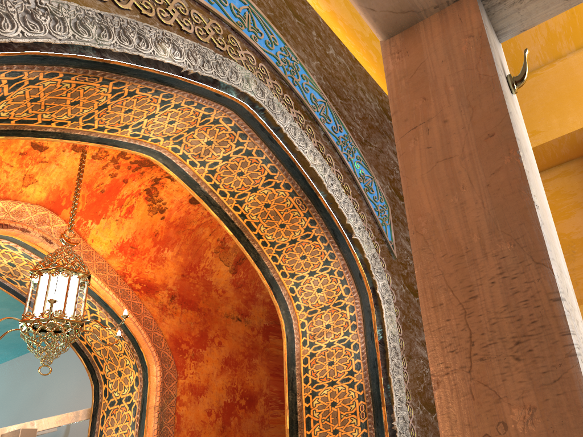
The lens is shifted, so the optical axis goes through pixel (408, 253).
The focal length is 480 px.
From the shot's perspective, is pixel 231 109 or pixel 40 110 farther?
pixel 231 109

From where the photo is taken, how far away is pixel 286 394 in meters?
4.95

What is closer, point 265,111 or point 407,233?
point 265,111

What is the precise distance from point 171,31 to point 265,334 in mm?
5485

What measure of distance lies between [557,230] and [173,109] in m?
5.27

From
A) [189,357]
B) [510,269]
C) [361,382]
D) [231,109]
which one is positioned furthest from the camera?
[189,357]

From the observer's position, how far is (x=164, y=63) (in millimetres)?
3205

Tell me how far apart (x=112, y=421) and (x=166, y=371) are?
87cm

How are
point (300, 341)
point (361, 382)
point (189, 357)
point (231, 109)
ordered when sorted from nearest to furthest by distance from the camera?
point (231, 109)
point (361, 382)
point (300, 341)
point (189, 357)

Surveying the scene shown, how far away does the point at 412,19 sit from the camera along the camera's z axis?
1146 mm

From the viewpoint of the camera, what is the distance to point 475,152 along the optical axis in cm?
97

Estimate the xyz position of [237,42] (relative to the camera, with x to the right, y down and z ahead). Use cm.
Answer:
(-146, -176, 405)

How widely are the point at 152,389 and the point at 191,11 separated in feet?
14.4

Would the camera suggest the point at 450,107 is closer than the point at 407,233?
Yes

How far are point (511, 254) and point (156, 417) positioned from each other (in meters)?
6.15

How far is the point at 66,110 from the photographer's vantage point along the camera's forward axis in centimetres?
321

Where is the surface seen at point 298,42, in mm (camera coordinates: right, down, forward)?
(-1193, -2202, 5076)

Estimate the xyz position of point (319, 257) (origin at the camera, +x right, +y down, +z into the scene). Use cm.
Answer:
(-90, 4, 490)

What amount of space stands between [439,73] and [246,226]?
4137 millimetres

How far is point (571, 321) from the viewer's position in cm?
80

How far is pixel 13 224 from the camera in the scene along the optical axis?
4.97 meters

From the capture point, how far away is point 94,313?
5.93 metres

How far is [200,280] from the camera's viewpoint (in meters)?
7.04
